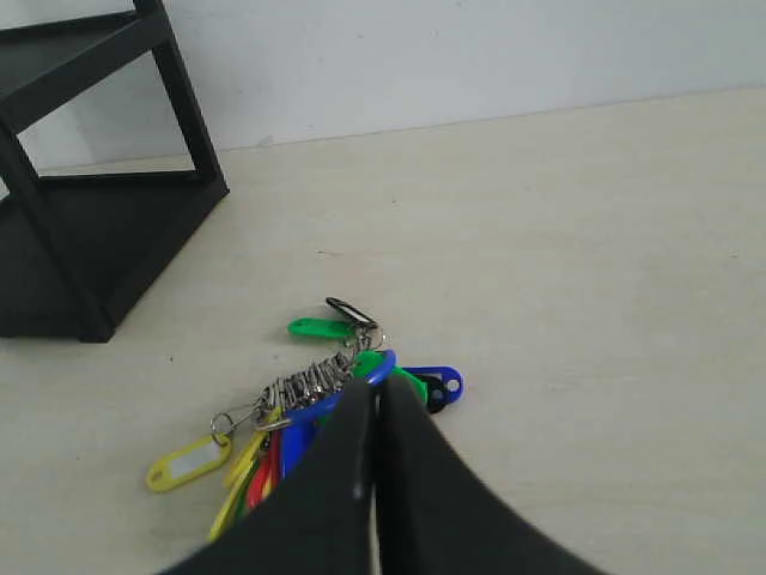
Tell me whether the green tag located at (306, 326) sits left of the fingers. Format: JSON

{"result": true}

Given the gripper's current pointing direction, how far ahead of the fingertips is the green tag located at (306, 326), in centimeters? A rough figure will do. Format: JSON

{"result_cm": 27}

